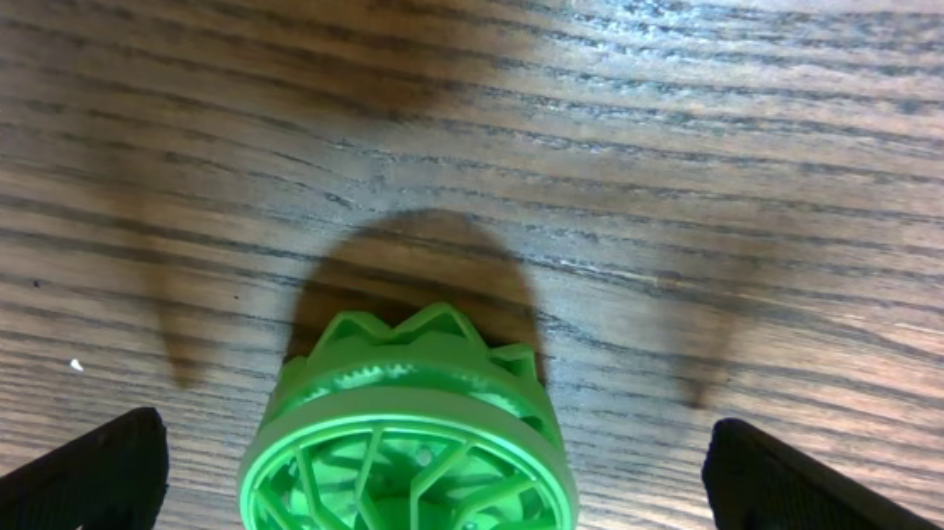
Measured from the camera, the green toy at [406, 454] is 7.6 cm away.
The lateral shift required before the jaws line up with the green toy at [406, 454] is 0.3 cm to the left.
